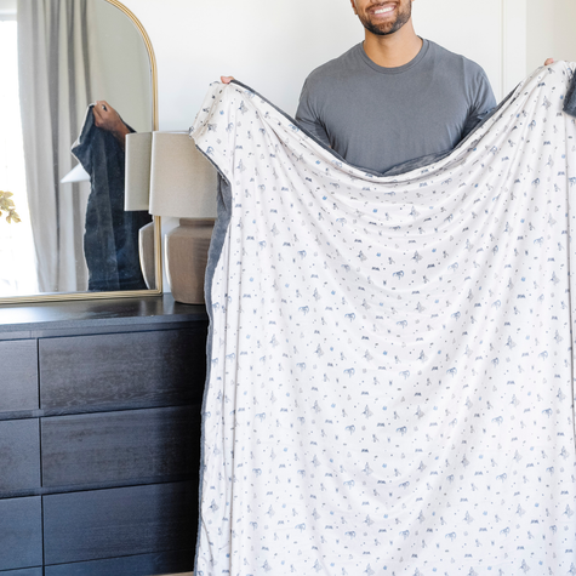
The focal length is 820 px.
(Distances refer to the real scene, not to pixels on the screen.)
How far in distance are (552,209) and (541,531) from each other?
833mm

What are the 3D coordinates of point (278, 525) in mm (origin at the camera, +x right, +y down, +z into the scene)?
(-25, 618, 2141)

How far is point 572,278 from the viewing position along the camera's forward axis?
81.5 inches

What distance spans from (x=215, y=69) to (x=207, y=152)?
0.78m

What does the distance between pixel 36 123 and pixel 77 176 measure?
0.21 metres

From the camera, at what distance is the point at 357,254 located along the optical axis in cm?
214

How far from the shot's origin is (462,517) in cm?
212

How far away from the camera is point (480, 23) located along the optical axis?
9.86 feet

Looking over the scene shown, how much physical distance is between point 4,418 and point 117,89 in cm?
111

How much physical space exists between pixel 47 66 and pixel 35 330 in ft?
2.96

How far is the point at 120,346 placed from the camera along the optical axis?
7.80 ft

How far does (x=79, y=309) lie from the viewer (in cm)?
252

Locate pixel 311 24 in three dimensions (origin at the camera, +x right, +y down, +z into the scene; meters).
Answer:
(0.08, -0.91, 2.86)

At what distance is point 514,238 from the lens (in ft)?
6.94

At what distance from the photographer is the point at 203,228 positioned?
2.59 m

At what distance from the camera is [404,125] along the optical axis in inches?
89.5

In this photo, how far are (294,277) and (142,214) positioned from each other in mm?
816

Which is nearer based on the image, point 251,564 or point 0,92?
point 251,564

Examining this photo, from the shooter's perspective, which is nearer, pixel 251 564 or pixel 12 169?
pixel 251 564

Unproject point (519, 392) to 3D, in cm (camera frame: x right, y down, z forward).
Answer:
(59, 27, 210)

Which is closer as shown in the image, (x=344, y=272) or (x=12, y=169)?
(x=344, y=272)
